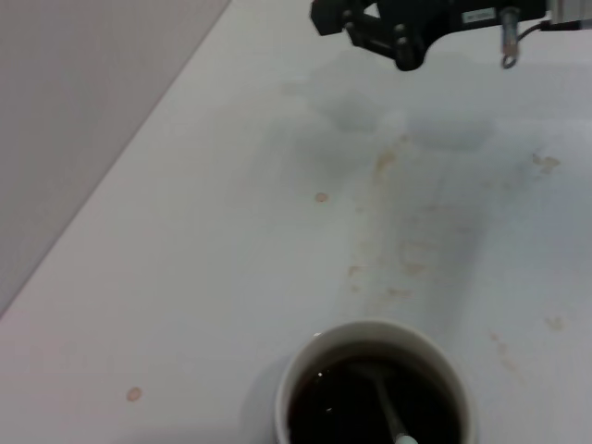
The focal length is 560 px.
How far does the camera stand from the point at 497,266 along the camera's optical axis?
35.4 centimetres

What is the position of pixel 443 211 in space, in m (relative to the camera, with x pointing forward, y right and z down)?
(0.383, 0.104, -0.009)

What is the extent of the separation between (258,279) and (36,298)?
0.15 m

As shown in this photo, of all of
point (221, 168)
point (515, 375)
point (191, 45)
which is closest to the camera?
point (515, 375)

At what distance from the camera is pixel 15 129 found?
350 mm

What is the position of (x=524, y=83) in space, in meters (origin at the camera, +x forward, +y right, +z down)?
(0.441, 0.182, -0.109)

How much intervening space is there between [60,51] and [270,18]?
223 mm

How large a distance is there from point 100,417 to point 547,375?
0.25 m

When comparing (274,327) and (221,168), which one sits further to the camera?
(221,168)

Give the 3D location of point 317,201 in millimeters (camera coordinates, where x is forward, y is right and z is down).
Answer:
(401, 20, -17)

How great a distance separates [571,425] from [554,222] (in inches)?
5.10

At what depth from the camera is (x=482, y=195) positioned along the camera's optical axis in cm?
38.6

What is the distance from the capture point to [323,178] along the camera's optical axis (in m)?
0.41

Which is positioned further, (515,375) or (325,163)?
(325,163)

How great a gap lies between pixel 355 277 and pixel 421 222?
60 mm

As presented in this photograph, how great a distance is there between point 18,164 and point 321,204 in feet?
0.65

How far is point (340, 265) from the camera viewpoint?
1.209ft

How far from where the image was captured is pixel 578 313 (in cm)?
33.0

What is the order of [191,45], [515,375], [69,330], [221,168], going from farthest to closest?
[191,45], [221,168], [69,330], [515,375]

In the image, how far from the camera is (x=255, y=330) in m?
0.35

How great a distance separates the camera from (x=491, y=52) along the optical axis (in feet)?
1.53

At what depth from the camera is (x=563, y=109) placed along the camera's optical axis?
42.0 cm

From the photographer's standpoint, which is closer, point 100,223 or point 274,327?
point 274,327
